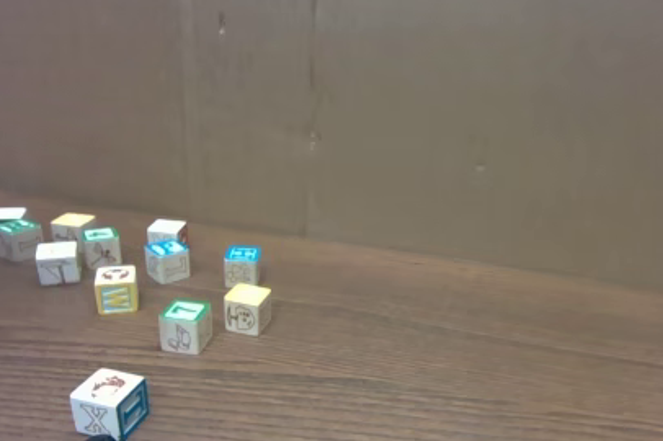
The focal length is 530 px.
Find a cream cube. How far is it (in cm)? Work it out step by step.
Pixel: (165, 252)
Endpoints: (167, 240), (167, 283)
Apparent size = 283 - 240 = 43 px
Physical size ≈ 4.0 cm
Distance from the camera = focal length · physical size / apparent size = 530 · 4.0 / 43 = 49.3 cm
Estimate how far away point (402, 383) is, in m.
0.412
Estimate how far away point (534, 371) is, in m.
0.447
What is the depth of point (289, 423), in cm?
35.7
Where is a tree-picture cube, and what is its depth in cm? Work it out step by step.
Pixel: (57, 252)
Endpoints: (55, 243), (60, 283)
Apparent size = √((60 - 55)² + (283 - 243)²) = 40 px
Physical size ≈ 3.7 cm
Distance from the camera = focal length · physical size / apparent size = 530 · 3.7 / 40 = 49.0 cm
